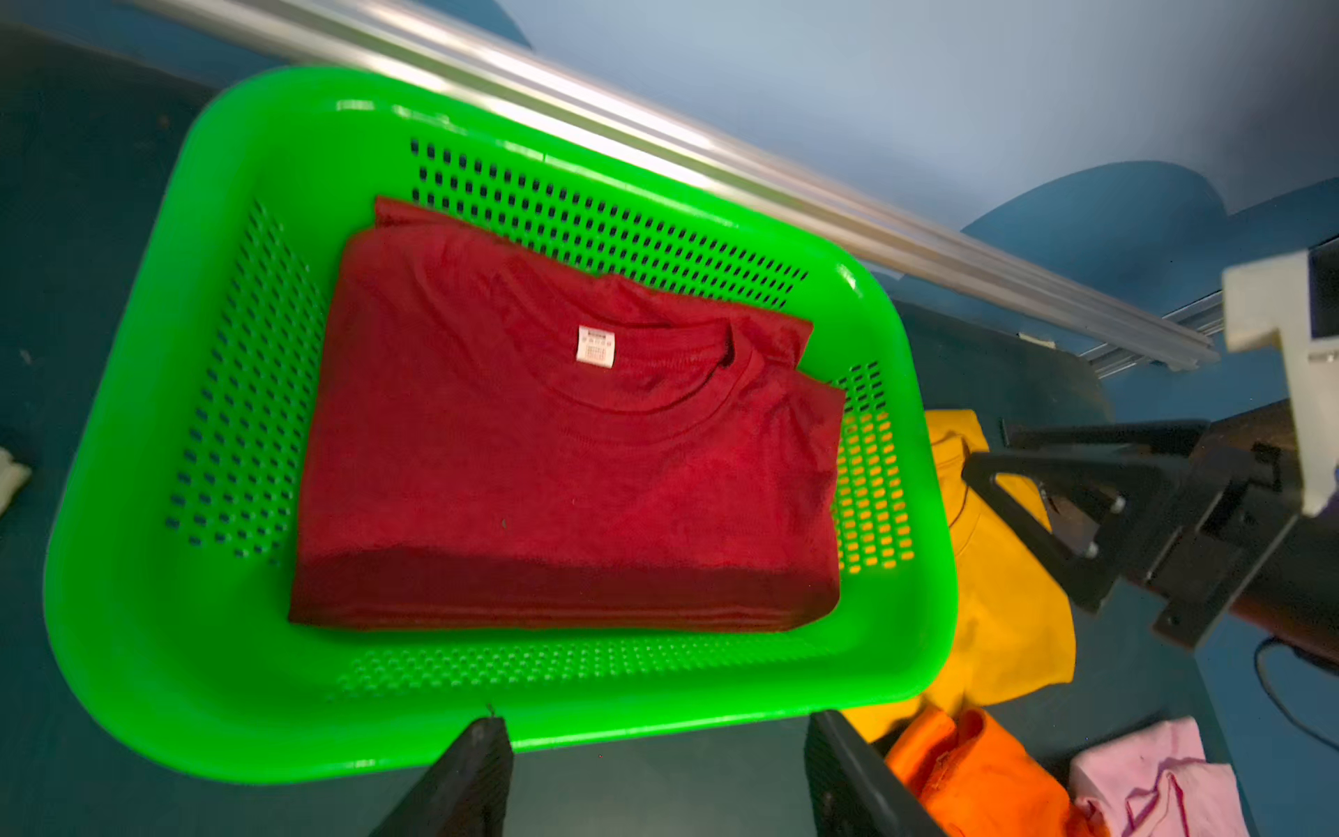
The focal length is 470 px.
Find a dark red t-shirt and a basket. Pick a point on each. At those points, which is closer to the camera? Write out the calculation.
Dark red t-shirt: pixel (565, 464), depth ≈ 25.9 cm
Basket: pixel (182, 653), depth ≈ 14.1 cm
Depths: 14.1 < 25.9
Answer: basket
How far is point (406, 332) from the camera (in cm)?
23.9
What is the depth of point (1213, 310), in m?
0.573
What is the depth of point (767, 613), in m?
0.279
